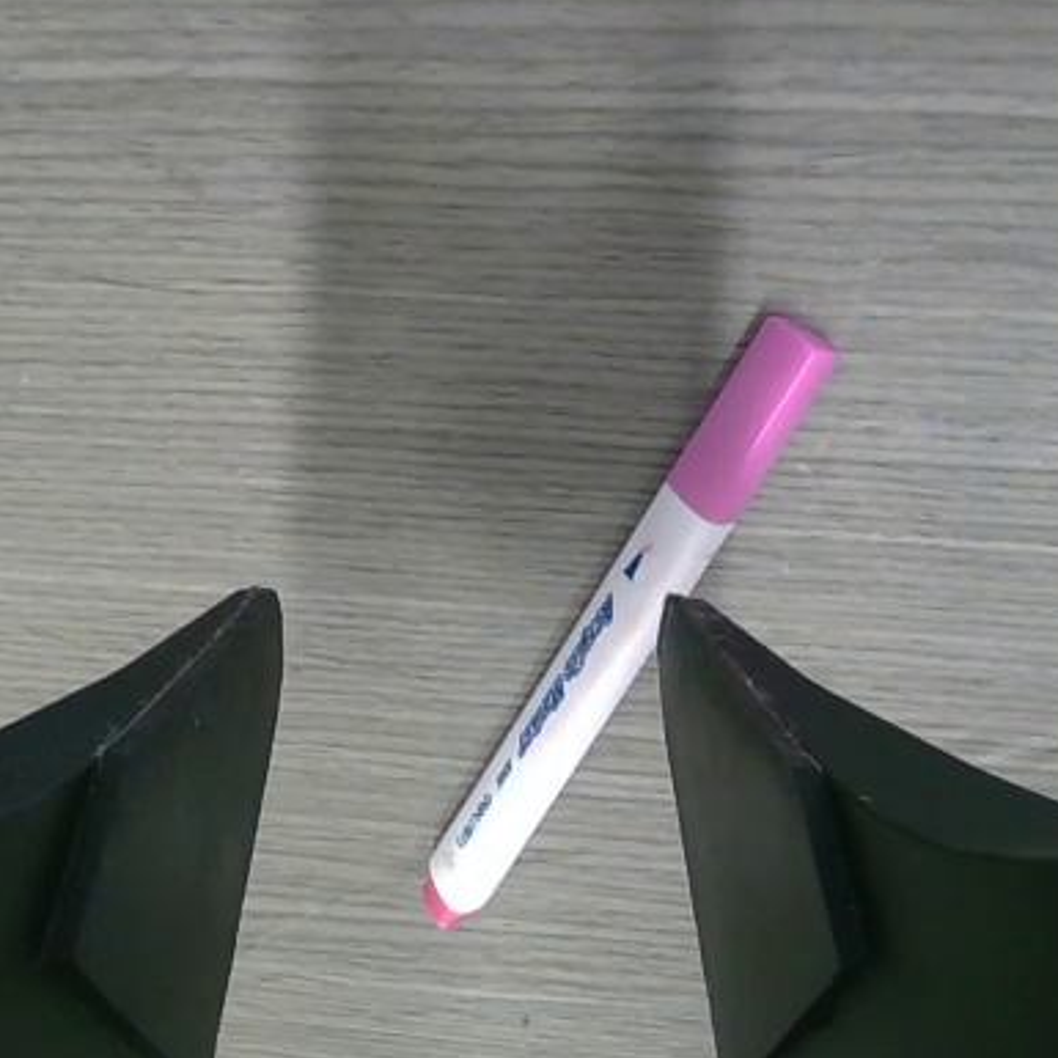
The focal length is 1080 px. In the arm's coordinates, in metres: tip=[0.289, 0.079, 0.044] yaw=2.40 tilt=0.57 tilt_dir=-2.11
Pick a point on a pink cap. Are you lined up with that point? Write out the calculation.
Pink cap: at (754, 421)
Spot straight below the gripper: (493, 540)
Error right in the image ≈ 0.040 m
Error up in the image ≈ 0.024 m
Image right, in the arm's axes = (cos(yaw), sin(yaw)) = (cos(2.40), sin(2.40)) = (-0.737, 0.675)
Image up, in the arm's axes = (-sin(yaw), cos(yaw)) = (-0.675, -0.737)
Move = error right × image right + error up × image up = 0.040 × (-0.737, 0.675) + 0.024 × (-0.675, -0.737) = (-0.046, 0.009) m
Goal = tip + move = (0.289, 0.079) + (-0.046, 0.009) = (0.243, 0.088) m
Distance to move = √((-0.046)² + 0.009²) = 0.047 m
Lined up (within 0.02 m)? 0.047 ≥ 0.02, so no
